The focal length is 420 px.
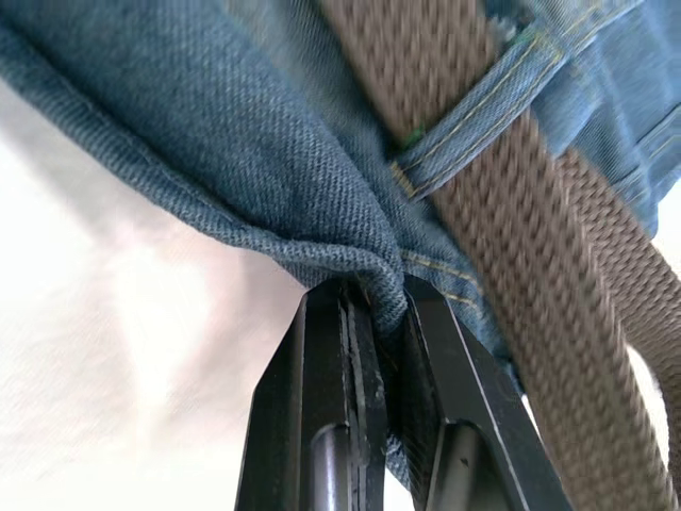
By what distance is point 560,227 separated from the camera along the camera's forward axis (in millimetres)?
106

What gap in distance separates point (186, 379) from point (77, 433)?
25 mm

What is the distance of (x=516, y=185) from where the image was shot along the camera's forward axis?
105mm

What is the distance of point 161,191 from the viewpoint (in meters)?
0.078

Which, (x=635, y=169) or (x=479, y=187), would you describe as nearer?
(x=479, y=187)

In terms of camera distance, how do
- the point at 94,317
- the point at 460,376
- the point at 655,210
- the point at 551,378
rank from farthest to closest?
the point at 655,210 > the point at 551,378 > the point at 94,317 > the point at 460,376

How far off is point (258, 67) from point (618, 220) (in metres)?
0.132

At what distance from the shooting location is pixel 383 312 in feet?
0.244

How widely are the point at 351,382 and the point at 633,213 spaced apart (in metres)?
0.146

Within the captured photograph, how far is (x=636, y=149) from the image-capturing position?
0.151m

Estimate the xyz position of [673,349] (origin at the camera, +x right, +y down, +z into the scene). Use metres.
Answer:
(0.137, 0.040, 0.169)

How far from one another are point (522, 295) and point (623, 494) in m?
0.073

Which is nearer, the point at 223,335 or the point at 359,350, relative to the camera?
the point at 359,350

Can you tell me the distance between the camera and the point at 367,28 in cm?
9.4

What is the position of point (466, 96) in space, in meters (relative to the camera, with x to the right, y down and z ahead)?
(0.030, -0.036, 0.096)

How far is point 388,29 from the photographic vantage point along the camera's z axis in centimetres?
9.4

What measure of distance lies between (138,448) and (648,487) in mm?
144

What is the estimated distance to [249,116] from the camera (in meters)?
0.075

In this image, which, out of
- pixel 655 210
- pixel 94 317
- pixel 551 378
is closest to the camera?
pixel 94 317

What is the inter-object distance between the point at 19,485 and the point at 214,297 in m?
0.056

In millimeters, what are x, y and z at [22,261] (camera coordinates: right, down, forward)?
(-63, 2, 83)

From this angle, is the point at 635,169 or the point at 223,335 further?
the point at 635,169

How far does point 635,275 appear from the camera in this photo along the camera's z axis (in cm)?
15.4
